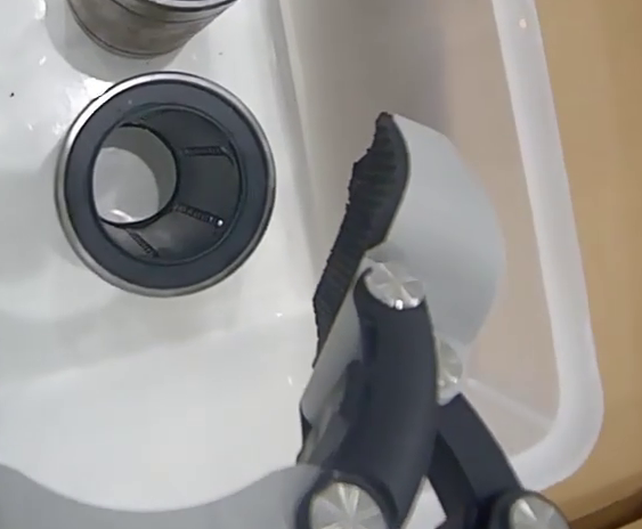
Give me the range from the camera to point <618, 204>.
27.6 centimeters
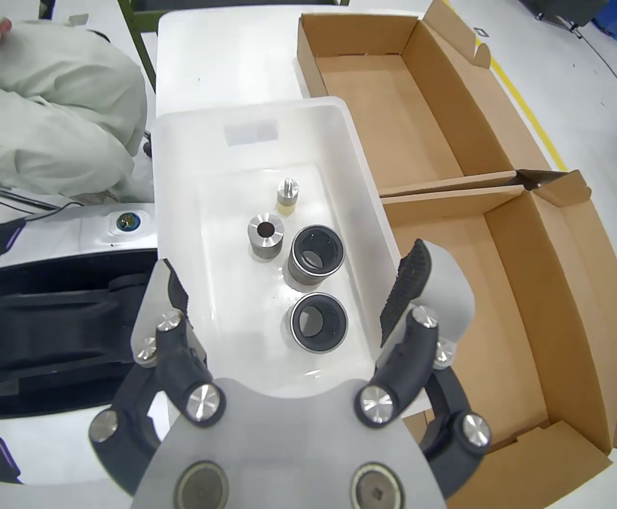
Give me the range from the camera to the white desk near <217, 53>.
38.3 centimeters
